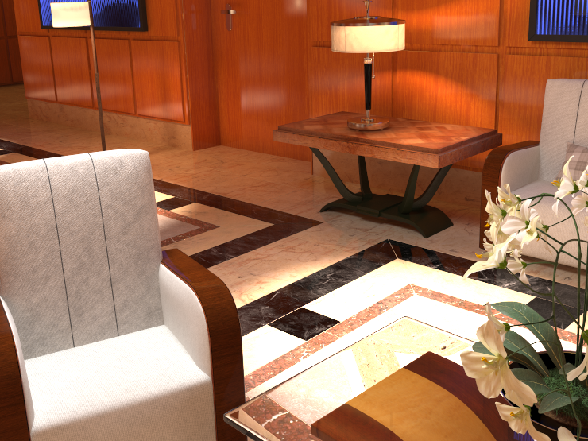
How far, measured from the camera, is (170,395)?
82.6 inches

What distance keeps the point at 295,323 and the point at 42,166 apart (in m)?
1.45

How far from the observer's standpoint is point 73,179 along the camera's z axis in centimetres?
226

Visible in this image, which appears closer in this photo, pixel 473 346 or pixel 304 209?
pixel 473 346

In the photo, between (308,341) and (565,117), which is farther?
(565,117)

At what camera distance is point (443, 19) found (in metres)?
4.53

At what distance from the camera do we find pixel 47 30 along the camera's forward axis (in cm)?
797

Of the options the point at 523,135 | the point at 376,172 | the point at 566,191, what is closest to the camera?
the point at 566,191

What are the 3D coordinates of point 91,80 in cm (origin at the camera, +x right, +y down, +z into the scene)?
(-222, -154, 763)

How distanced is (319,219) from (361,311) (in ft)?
4.51

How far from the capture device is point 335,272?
3.79 metres

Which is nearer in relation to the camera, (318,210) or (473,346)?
(473,346)

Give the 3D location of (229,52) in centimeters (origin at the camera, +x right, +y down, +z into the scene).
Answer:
(-61, -158, 653)

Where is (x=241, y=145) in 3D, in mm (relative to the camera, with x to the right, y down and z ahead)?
(-509, -728, 6747)

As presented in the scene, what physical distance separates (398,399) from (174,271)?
2.98 feet

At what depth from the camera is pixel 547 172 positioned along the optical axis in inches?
157

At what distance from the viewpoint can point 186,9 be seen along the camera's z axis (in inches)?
250

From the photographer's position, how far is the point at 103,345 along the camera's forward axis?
230 centimetres

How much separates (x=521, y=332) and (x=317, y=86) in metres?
2.88

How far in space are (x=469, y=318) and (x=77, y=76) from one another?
19.4ft

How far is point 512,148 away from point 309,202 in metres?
1.62

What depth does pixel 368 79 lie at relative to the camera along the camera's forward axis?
4.33 m

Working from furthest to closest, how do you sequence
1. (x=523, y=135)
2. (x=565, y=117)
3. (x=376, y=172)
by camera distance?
1. (x=376, y=172)
2. (x=523, y=135)
3. (x=565, y=117)
